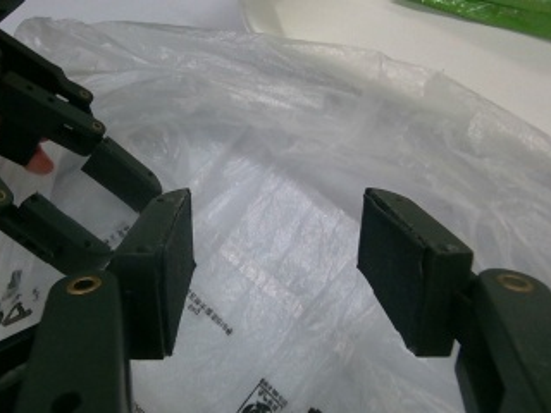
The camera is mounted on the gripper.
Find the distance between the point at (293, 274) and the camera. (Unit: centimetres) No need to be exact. 18
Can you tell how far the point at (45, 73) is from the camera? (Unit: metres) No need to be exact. 0.18
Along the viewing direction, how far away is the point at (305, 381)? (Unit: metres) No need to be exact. 0.16
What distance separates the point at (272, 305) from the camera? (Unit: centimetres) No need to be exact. 17
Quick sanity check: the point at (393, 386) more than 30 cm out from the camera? no
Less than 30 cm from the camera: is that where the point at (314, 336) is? yes
